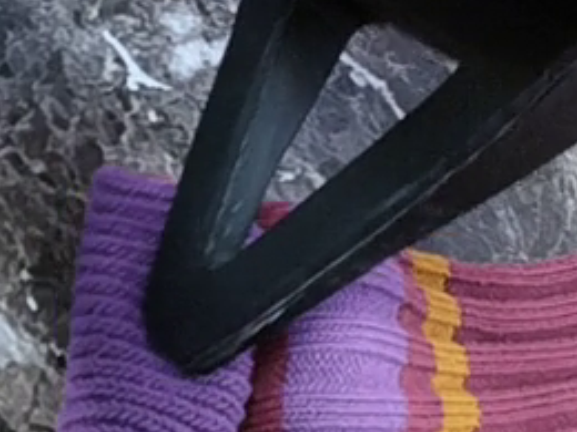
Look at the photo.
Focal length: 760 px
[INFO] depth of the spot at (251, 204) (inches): 5
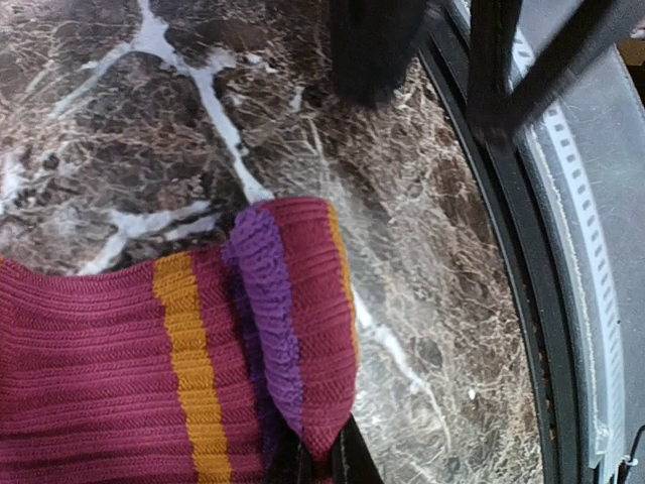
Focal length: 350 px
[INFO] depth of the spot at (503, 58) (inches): 3
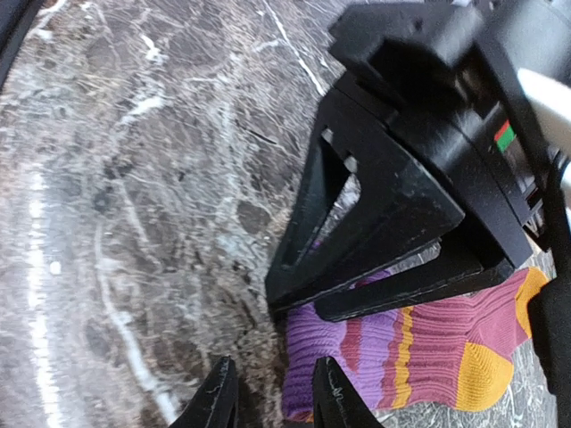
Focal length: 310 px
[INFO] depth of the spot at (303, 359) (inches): 4
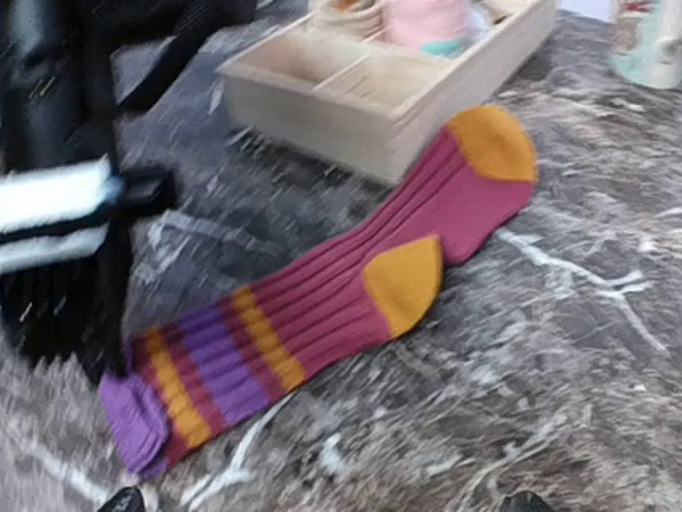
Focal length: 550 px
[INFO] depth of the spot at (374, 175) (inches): 14
